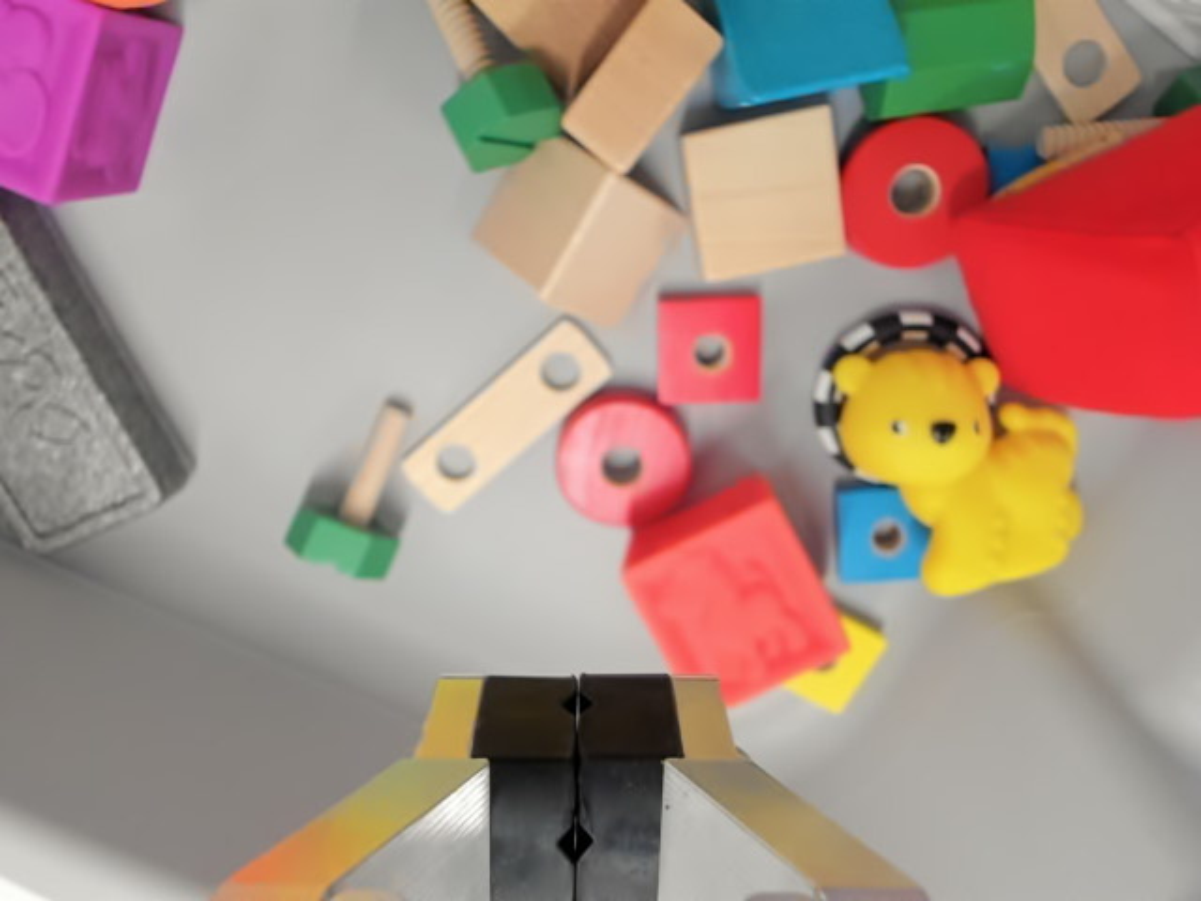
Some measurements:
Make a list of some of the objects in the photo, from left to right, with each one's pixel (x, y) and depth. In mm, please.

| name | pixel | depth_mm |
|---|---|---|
| purple block | [83, 83] | 255 |
| gray embossed tray | [87, 449] | 309 |
| green wooden bolt | [348, 539] | 318 |
| green wooden bolt | [498, 117] | 270 |
| wooden strip with holes | [518, 406] | 331 |
| natural wooden block | [586, 237] | 293 |
| natural wooden block | [667, 47] | 257 |
| red square block | [710, 346] | 326 |
| red square block | [725, 586] | 296 |
| natural wooden block | [766, 192] | 292 |
| blue square block | [774, 49] | 254 |
| yellow square block | [832, 687] | 352 |
| blue square block | [879, 537] | 348 |
| green wooden bolt | [961, 53] | 267 |
| yellow bear toy | [1004, 507] | 311 |
| blue square block | [1008, 164] | 302 |

